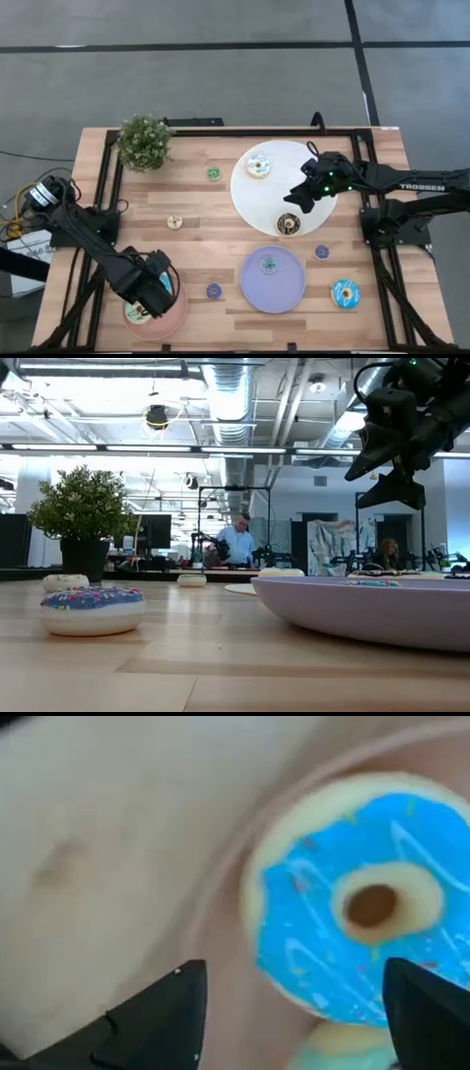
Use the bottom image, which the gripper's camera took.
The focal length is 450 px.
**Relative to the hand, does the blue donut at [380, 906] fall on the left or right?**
right

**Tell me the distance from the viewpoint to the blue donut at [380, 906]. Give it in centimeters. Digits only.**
13.3

